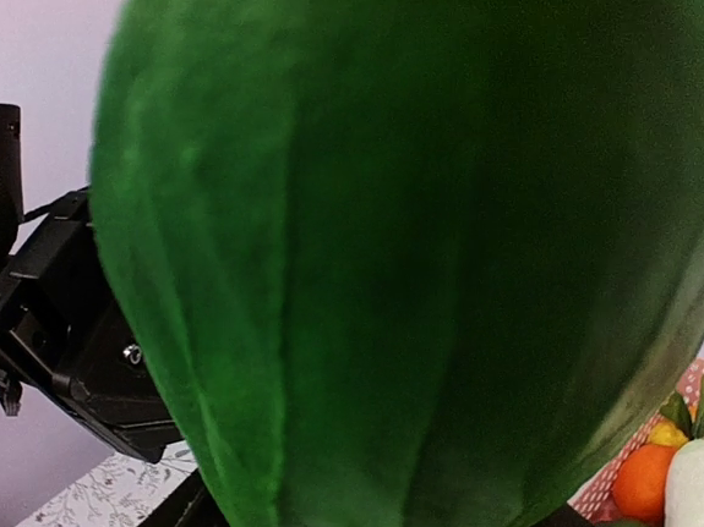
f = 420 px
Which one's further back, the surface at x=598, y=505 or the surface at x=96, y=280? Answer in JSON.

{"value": "surface at x=598, y=505"}

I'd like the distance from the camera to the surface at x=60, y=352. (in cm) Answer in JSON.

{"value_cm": 11.2}

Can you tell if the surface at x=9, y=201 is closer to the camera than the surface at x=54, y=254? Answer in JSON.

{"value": false}

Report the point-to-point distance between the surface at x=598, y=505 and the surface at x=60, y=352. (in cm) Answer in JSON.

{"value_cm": 40.5}

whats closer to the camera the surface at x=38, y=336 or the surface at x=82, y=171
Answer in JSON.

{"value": "surface at x=38, y=336"}

